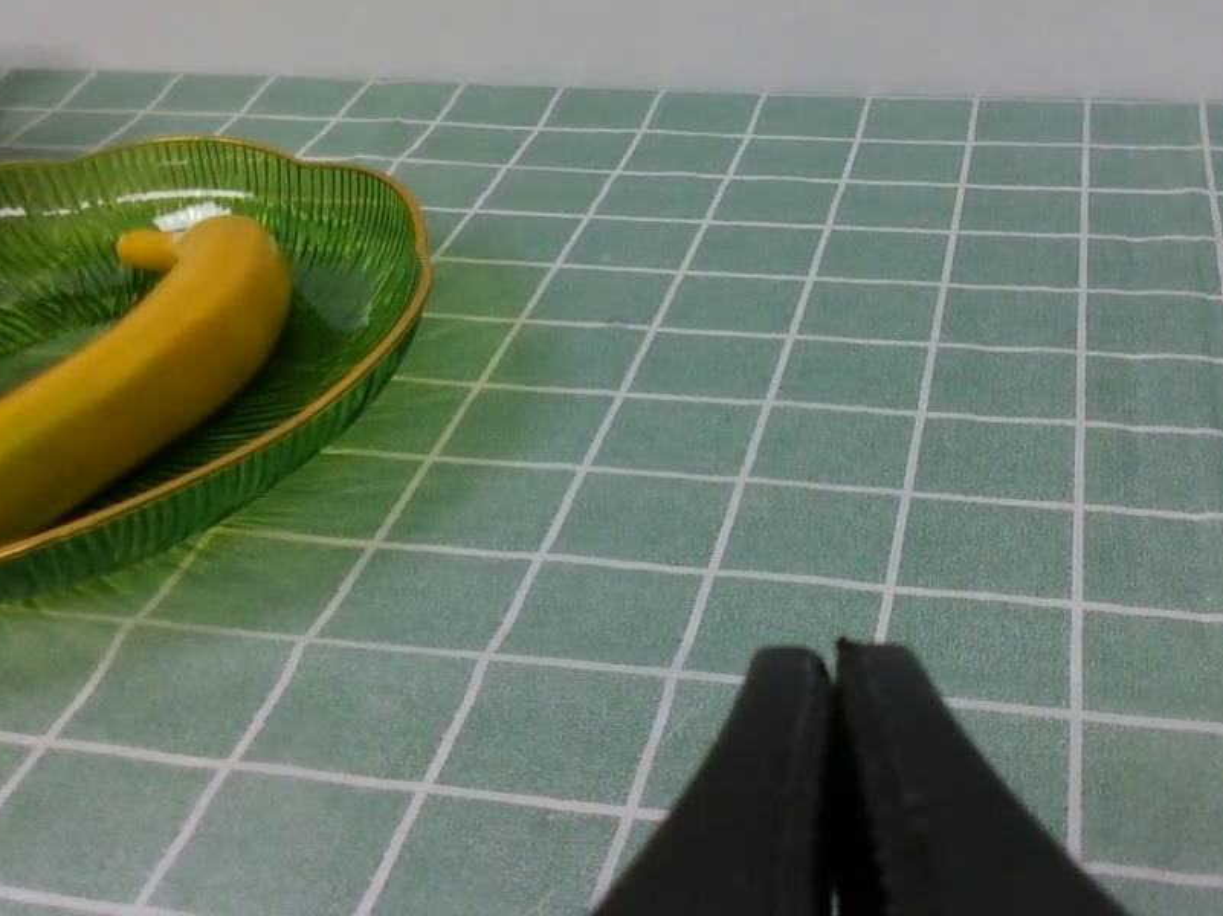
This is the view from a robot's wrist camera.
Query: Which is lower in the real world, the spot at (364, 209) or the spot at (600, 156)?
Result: The spot at (600, 156)
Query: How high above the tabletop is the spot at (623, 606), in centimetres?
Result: 0 cm
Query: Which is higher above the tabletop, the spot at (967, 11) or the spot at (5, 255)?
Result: The spot at (967, 11)
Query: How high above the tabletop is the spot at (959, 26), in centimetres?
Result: 3 cm
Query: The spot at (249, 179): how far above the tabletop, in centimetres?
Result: 3 cm
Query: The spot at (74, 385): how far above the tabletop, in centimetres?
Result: 3 cm
